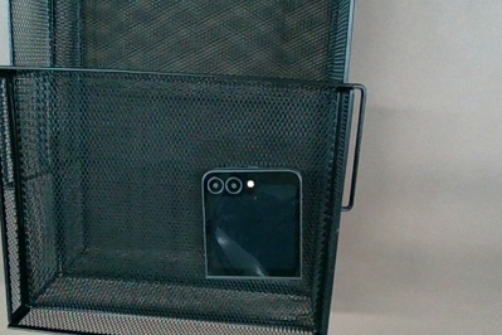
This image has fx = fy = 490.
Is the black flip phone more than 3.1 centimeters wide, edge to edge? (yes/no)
Yes
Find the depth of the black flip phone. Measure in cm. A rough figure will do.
Roughly 35 centimeters.
